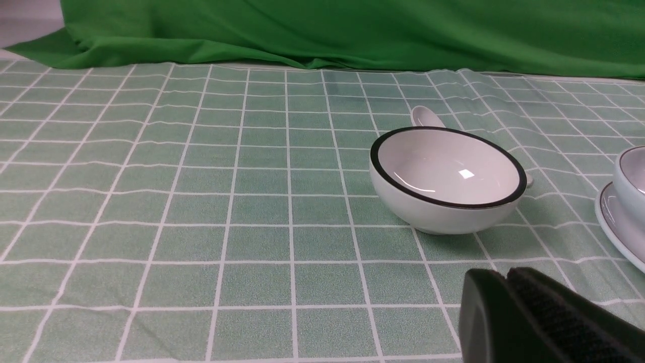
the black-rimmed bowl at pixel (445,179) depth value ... 38 centimeters
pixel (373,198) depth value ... 39 centimeters
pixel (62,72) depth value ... 55 centimeters
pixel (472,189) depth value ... 36 centimeters
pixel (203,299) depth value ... 29 centimeters
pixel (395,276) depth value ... 32 centimeters
